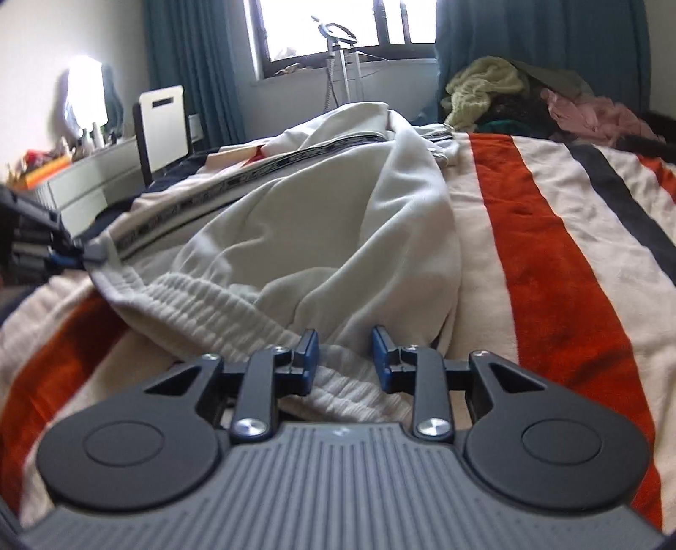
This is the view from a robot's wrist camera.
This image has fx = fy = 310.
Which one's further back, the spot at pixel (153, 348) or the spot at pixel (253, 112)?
The spot at pixel (253, 112).

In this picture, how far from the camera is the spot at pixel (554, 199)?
Around 0.35 metres.

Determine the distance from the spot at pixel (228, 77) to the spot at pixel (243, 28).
Around 0.33 metres.

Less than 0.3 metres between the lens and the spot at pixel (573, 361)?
Yes.

